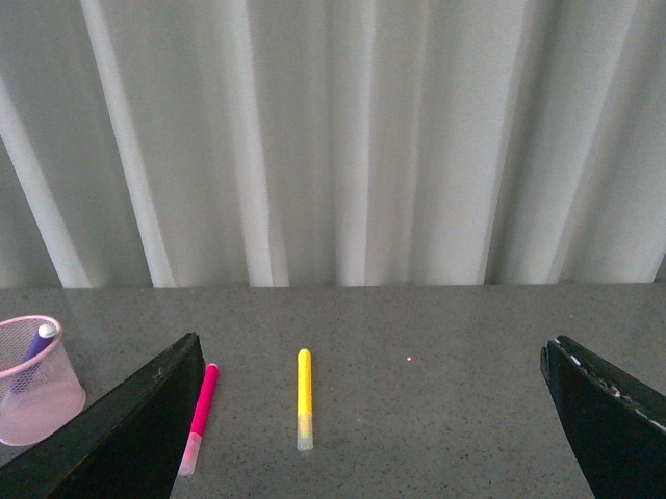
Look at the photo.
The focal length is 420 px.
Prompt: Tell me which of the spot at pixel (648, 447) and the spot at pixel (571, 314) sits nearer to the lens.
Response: That's the spot at pixel (648, 447).

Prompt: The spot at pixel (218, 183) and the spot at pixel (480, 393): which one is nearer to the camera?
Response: The spot at pixel (480, 393), I think.

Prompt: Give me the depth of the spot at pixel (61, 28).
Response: About 51.7 centimetres.

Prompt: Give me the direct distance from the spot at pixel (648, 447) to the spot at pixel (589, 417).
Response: It's about 1.3 centimetres.

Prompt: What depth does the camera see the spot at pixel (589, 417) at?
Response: It's about 8.3 centimetres away.

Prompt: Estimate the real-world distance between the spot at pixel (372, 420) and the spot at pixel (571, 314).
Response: roughly 34.4 centimetres

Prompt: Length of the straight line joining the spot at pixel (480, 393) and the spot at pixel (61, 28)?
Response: Around 67.0 centimetres.

